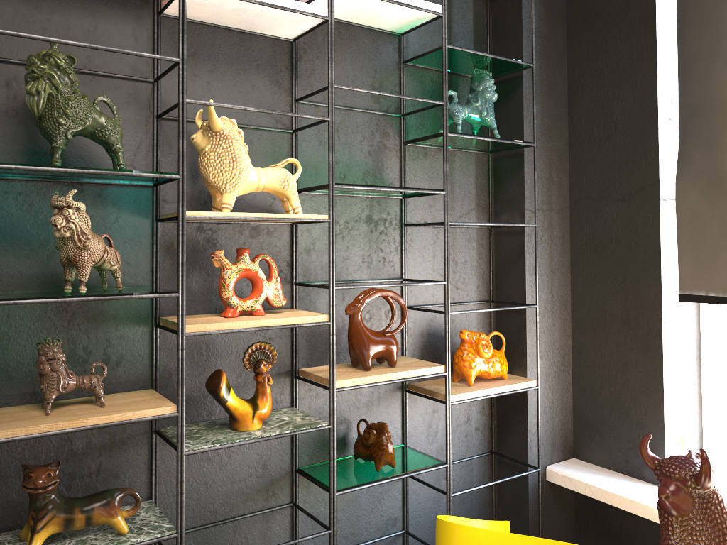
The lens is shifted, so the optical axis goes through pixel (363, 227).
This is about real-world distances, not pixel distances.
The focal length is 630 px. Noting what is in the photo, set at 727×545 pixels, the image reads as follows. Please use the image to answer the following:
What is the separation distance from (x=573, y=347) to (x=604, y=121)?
1016mm

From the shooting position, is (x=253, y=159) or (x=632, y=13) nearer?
(x=253, y=159)

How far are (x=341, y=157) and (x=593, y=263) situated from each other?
1230mm

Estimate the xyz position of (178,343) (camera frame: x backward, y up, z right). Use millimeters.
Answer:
(-1779, -329, -524)

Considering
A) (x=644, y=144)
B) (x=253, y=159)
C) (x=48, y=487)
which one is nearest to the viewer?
(x=48, y=487)

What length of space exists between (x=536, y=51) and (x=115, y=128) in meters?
1.85

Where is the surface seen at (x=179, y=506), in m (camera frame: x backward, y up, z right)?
(-1.76, -0.79, -0.52)

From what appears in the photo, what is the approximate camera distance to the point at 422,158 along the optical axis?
2.64 meters

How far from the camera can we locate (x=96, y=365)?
70.3 inches

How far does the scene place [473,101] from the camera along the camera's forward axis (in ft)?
8.56

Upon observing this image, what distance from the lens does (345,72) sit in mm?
2440

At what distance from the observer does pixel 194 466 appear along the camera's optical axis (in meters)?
2.06

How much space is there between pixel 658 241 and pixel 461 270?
799 millimetres

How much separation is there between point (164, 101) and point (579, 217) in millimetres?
1839

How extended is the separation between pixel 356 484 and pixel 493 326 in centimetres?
103

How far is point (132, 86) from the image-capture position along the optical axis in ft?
6.53

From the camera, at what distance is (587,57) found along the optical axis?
2.81 meters

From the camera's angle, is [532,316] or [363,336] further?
[532,316]

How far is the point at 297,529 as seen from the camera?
2.26 metres

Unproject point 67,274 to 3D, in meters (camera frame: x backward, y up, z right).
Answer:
(-1.70, -0.13, -0.80)

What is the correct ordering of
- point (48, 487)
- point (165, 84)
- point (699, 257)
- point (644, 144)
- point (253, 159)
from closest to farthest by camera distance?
point (48, 487), point (165, 84), point (253, 159), point (699, 257), point (644, 144)

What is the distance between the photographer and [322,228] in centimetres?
236

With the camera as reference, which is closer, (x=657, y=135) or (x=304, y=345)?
(x=304, y=345)
